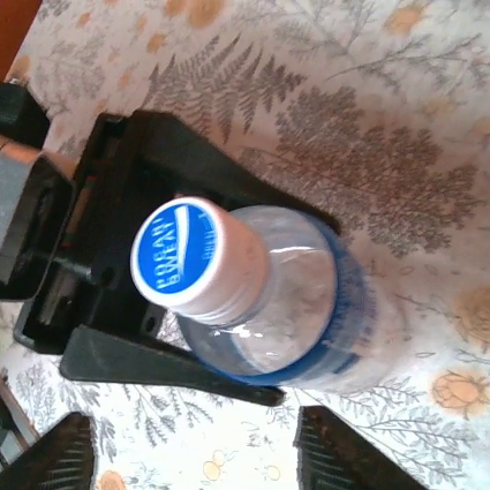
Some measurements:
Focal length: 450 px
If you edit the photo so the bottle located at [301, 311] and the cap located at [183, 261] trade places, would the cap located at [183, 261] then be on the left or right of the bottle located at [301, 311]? Right
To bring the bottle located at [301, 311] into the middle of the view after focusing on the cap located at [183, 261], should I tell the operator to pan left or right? Right
